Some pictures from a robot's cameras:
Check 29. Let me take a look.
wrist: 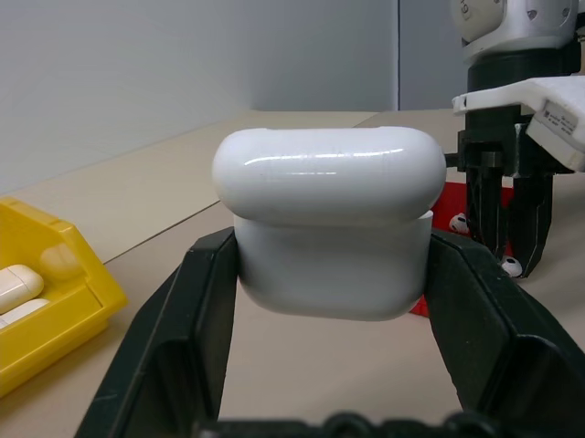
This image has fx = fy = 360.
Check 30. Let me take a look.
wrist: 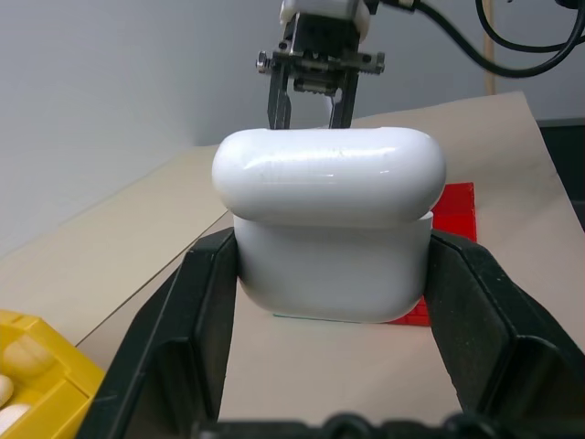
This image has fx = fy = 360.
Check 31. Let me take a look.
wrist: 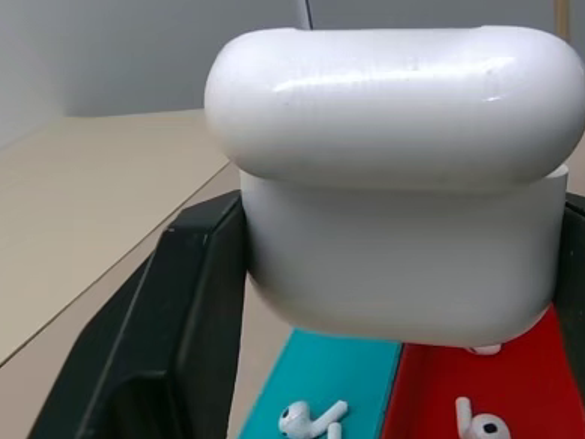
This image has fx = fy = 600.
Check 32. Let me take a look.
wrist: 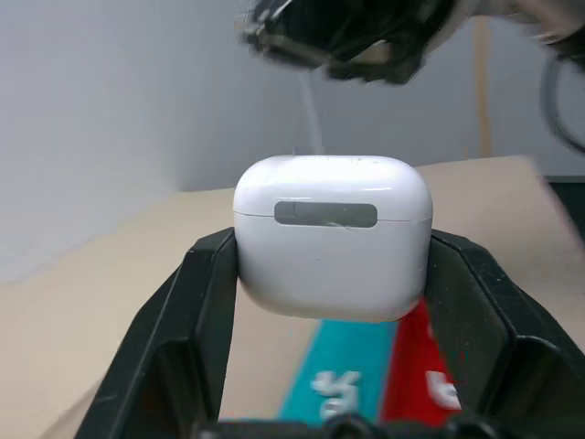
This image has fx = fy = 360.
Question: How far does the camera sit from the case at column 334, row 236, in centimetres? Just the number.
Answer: 8.7

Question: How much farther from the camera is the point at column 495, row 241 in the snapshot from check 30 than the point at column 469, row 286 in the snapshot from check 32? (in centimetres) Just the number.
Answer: 20.5

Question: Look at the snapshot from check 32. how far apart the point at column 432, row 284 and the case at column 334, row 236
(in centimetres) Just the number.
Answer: 2.7

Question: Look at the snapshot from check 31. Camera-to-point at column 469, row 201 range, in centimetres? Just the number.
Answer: 8.3

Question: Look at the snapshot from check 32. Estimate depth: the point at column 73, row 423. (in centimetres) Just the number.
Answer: 27.5

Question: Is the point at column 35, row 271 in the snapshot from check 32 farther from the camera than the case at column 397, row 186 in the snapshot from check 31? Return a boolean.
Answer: true

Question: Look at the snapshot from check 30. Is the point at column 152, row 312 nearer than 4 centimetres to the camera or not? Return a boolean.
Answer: false

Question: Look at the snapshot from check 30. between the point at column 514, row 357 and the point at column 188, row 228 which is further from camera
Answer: point at column 188, row 228

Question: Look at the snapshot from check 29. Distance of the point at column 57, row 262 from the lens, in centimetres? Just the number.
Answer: 25.0

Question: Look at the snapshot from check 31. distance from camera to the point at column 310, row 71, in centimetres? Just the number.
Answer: 7.6

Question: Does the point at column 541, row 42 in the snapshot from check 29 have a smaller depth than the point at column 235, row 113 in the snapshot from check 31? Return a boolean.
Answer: false

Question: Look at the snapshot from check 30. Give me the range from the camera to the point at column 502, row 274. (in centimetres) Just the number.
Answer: 7.0

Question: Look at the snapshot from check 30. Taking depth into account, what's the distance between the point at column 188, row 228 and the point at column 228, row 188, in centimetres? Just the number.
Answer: 41.8

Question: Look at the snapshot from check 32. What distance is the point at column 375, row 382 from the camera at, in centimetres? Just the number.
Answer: 23.9

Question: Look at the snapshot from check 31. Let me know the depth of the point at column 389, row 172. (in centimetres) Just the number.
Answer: 7.6

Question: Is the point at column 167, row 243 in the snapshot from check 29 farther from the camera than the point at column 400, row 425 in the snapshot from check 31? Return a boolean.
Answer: true

